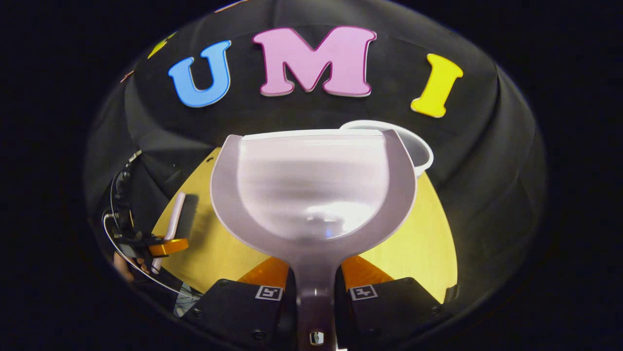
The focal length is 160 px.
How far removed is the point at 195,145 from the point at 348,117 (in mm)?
600

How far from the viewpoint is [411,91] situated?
277 millimetres

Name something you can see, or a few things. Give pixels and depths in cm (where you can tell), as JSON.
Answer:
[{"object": "pale lilac dustpan", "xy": [311, 190], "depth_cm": 15.5}, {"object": "desktop", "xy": [418, 234]}, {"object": "broom", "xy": [174, 222]}]

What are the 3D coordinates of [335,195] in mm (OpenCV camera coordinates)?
(22, 18, 152)

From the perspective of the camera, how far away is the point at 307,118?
402 millimetres

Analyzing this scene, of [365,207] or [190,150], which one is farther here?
[190,150]

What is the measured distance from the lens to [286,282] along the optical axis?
0.249ft

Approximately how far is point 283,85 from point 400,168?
0.348 meters

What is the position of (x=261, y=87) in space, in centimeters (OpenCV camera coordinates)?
(-13.2, -26.9, 32.1)

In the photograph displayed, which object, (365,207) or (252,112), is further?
(252,112)

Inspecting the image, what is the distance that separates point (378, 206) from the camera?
0.474 feet

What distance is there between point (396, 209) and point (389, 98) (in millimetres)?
354

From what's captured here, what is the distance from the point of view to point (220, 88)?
311mm

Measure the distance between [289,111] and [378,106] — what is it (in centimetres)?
24.0

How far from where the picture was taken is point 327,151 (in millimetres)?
162

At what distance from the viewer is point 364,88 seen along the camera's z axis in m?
0.299

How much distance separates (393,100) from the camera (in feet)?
1.041

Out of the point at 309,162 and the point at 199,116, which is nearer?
the point at 309,162
